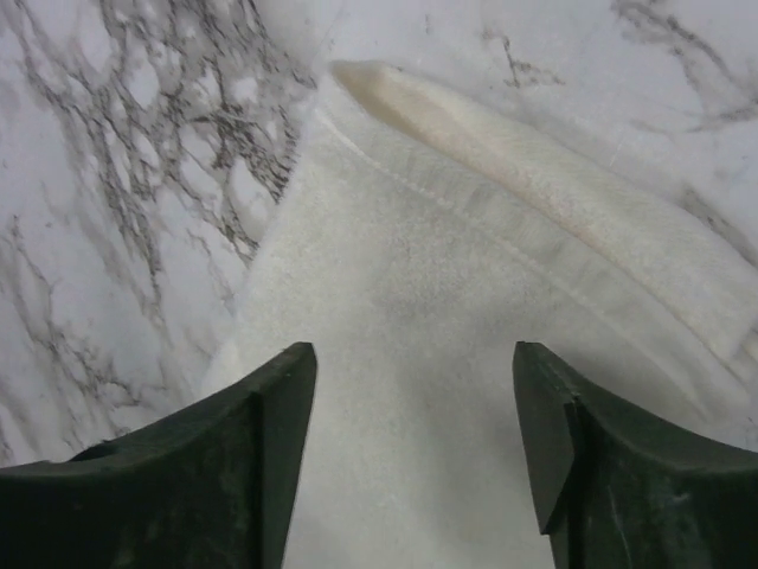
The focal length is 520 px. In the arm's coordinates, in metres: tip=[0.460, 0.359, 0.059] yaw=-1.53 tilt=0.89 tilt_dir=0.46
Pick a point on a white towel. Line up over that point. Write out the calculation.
White towel: at (458, 243)
Where the gripper would land: (461, 333)
Offset right in the image ≈ 0.000 m
Offset up in the image ≈ 0.031 m
Image right, in the arm's axes = (cos(yaw), sin(yaw)) = (cos(-1.53), sin(-1.53)) = (0.041, -0.999)
Image up, in the arm's axes = (-sin(yaw), cos(yaw)) = (0.999, 0.041)
Move = offset right × image right + offset up × image up = 0.000 × (0.041, -0.999) + 0.031 × (0.999, 0.041) = (0.031, 0.001) m
New position = tip + move = (0.460, 0.359) + (0.031, 0.001) = (0.491, 0.360) m
Distance to move = √(0.031² + 0.001²) = 0.031 m
Lined up before the move (within 0.02 m)? 0.031 ≥ 0.02, so no
